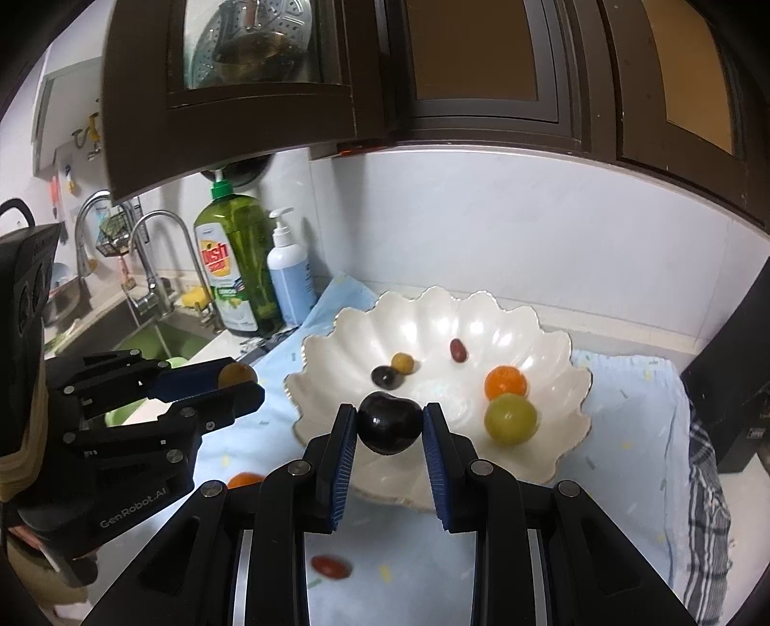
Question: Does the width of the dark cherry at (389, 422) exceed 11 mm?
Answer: Yes.

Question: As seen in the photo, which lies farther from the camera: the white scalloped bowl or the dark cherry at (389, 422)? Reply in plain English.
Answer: Probably the white scalloped bowl.

